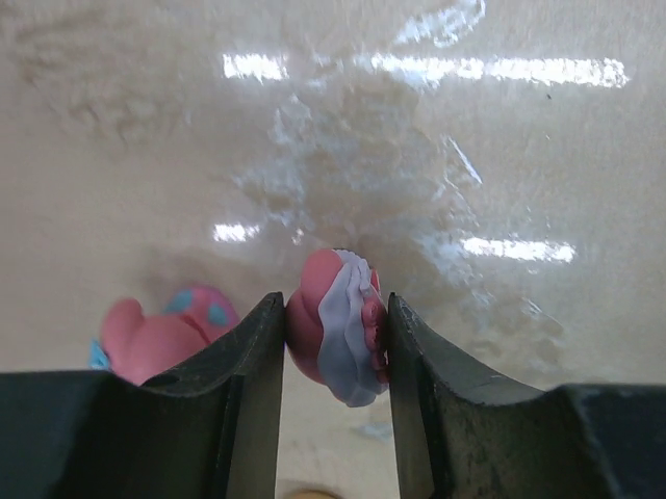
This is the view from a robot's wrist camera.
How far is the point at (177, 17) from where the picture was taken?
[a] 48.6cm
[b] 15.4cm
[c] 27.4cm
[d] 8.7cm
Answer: [b] 15.4cm
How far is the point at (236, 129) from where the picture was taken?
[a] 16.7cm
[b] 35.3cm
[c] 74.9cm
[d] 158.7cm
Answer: [a] 16.7cm
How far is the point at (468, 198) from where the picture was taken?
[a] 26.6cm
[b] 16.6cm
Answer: [b] 16.6cm
